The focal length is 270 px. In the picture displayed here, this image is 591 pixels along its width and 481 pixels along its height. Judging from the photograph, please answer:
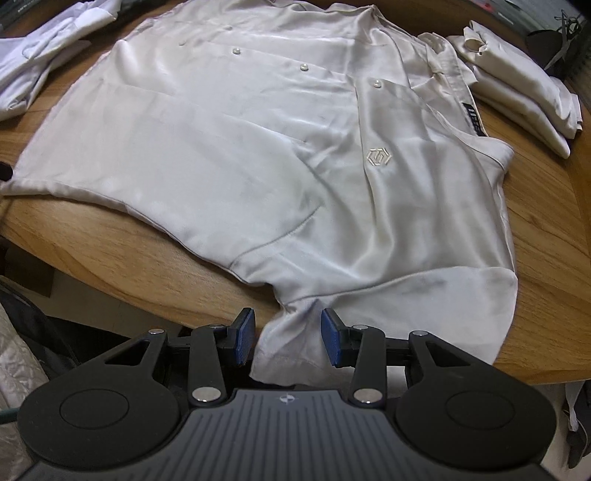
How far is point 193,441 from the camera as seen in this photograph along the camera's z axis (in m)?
0.041

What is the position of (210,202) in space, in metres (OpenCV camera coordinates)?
(-0.062, -0.037, 0.215)

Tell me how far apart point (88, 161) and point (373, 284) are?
0.302 metres

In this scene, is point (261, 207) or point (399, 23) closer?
point (261, 207)

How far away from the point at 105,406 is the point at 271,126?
0.258 meters

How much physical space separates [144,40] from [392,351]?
1.710ft

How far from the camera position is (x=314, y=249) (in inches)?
8.19

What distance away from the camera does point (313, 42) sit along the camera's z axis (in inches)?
12.44

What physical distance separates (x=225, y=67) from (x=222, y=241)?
24.1 cm

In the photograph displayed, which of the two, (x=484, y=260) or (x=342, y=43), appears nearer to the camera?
(x=484, y=260)

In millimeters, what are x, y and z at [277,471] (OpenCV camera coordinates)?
(-2, 38, 36)

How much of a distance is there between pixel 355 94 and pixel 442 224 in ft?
0.586

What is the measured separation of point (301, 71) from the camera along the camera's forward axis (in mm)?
290

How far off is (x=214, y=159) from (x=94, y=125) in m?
0.181

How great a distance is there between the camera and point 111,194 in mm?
210

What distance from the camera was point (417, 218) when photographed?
0.210 meters

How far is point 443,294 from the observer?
0.199 m

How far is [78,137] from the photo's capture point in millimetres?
242

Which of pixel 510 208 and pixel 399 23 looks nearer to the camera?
pixel 510 208

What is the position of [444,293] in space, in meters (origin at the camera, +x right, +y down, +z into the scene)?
(0.128, 0.036, 0.199)

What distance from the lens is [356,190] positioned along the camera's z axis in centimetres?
22.8
